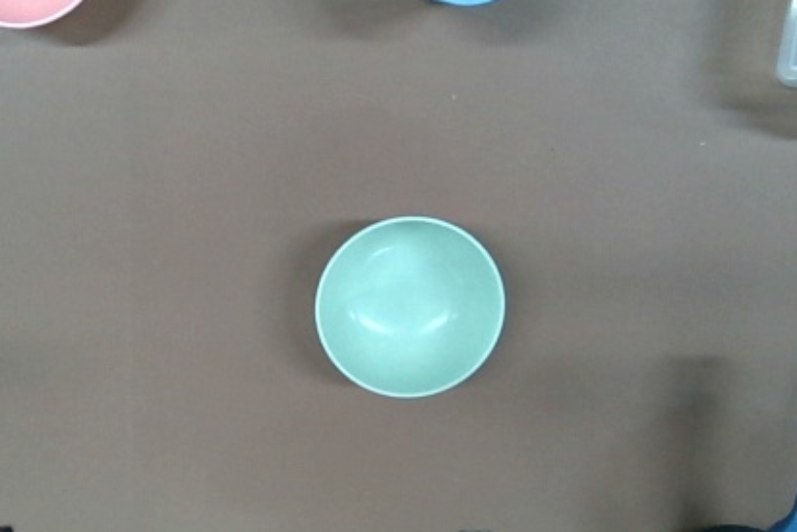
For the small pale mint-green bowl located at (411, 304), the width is 14 cm.
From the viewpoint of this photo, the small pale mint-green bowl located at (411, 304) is 58 cm away.
